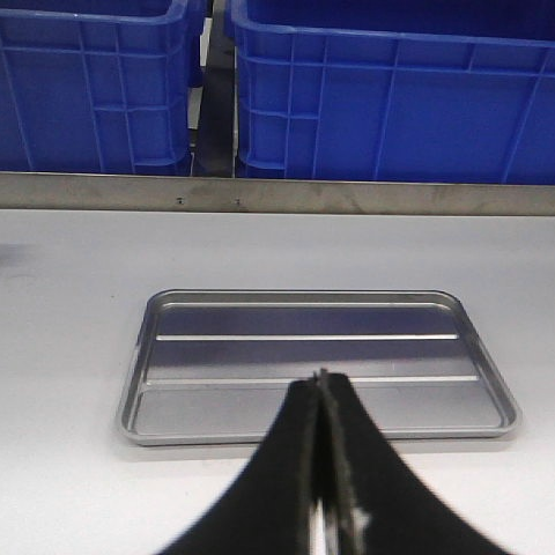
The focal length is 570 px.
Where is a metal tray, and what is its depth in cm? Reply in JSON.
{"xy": [219, 353], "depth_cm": 38.9}
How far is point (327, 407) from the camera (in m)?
0.10
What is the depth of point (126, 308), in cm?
43.1
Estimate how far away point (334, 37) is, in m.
0.49
